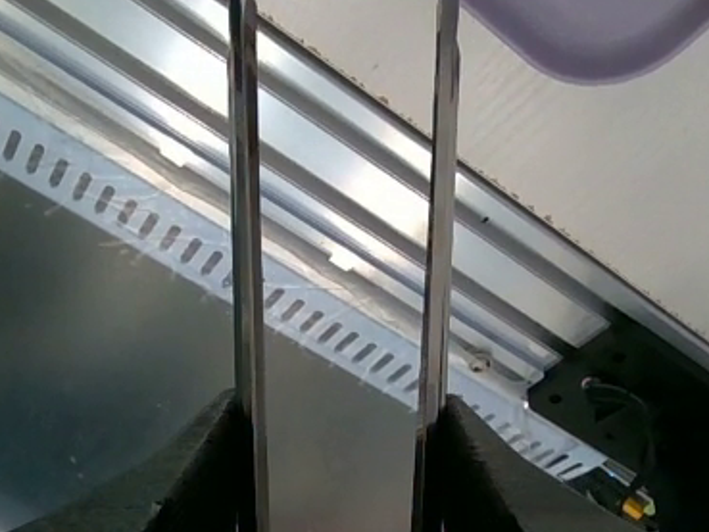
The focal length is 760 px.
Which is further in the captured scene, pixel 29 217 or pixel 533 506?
pixel 29 217

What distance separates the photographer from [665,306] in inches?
13.10

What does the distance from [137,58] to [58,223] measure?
0.324 feet

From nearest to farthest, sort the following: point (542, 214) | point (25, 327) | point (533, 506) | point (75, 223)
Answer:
point (533, 506), point (542, 214), point (75, 223), point (25, 327)

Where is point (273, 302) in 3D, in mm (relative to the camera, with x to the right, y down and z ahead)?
(-39, 18, 361)

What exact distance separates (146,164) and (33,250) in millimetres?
86

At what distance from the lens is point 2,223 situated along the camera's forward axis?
0.352 metres

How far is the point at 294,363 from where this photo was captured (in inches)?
15.24

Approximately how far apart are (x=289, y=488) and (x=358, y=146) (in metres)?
0.250

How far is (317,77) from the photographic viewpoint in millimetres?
286

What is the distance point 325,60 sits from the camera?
11.03 inches

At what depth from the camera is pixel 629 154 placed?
287 millimetres

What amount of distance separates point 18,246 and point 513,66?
243 millimetres

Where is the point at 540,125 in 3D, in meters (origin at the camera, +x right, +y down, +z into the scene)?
(0.070, -0.052, 0.285)

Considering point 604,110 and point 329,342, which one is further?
point 329,342

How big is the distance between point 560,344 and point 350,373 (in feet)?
0.347

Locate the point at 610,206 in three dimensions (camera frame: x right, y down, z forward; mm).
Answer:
(103, -24, 303)

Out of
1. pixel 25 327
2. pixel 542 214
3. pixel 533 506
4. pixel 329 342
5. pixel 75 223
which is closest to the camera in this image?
pixel 533 506

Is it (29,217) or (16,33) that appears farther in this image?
(29,217)

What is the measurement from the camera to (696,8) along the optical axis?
24.3 centimetres

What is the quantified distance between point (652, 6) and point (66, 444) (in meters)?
0.403

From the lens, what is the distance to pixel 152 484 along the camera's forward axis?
96 mm

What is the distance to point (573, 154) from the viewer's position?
291 mm
